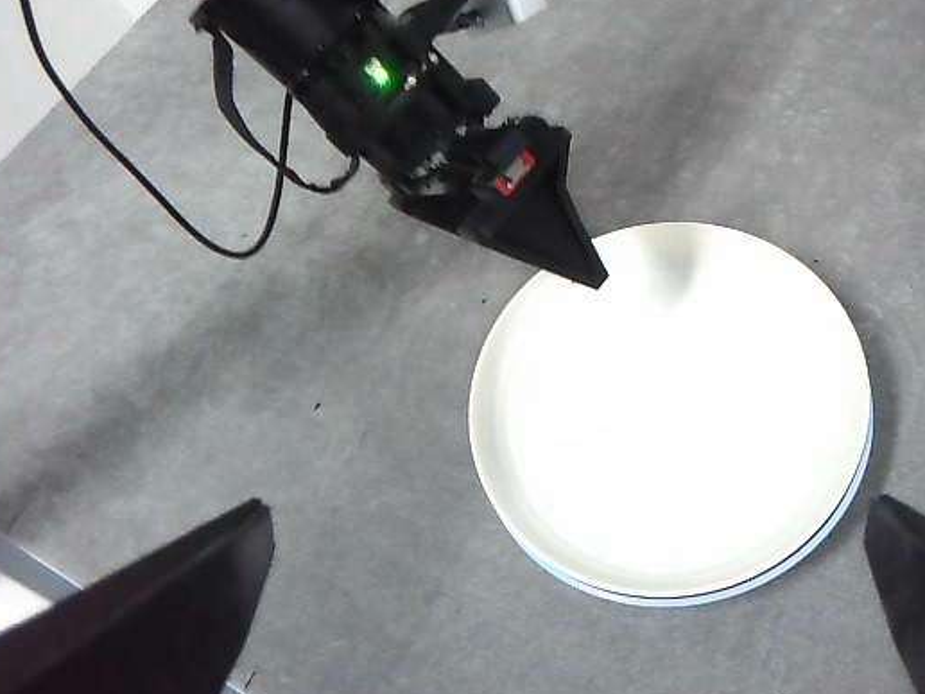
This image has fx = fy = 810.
Q1. In this wrist-cam shot, is the white plate at (669, 404) right of the fingers?
A1. Yes.

Q2. The blue plate at (701, 599) within 0.4 meters of the fingers' ends?
A2. Yes.

Q3. What depth does the camera see the white plate at (669, 404) at? Tell me briefly.
A3. Close to 0.439 meters.

